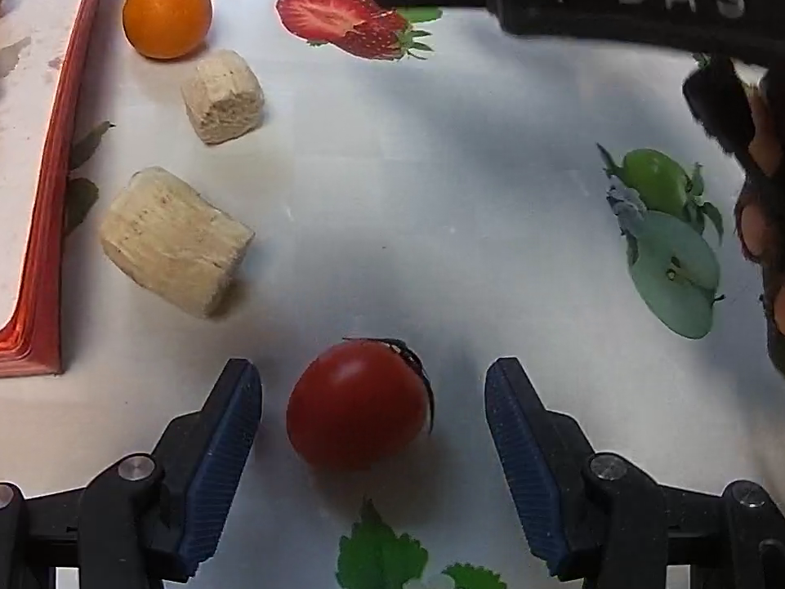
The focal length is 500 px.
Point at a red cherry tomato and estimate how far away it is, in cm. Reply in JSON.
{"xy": [359, 403], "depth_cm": 10.8}
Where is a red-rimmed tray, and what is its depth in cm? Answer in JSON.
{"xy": [80, 30], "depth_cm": 14.0}
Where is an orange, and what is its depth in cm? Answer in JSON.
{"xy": [167, 15], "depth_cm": 15.6}
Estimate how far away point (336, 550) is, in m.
0.113
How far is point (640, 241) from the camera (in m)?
0.185
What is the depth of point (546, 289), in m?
0.164
